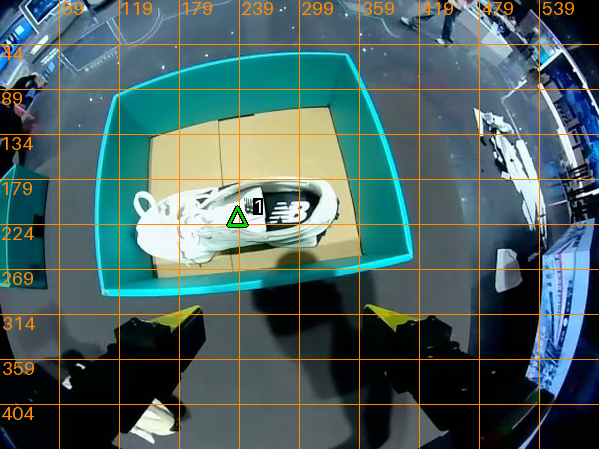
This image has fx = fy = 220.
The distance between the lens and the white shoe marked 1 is 25.0 centimeters.
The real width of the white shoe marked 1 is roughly 7.5 centimeters.
